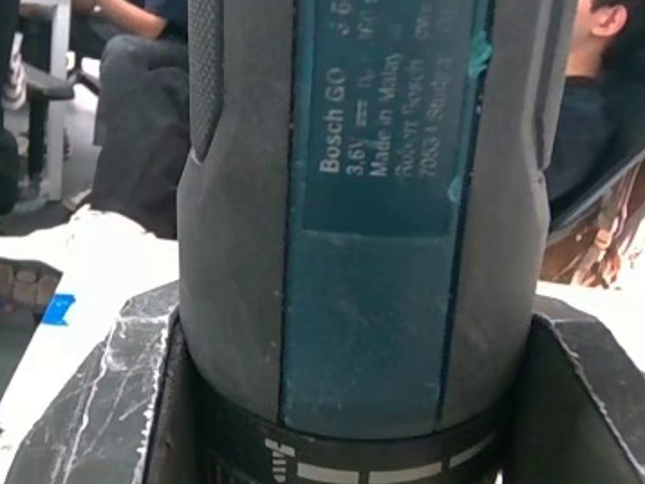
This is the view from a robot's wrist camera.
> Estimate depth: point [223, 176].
6.3 centimeters
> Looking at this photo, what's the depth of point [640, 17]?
113.6 centimeters
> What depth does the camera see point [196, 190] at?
6.7 centimeters
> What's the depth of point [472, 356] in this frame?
6.9 centimeters
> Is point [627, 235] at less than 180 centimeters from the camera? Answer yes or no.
yes
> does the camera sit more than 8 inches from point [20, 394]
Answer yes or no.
yes
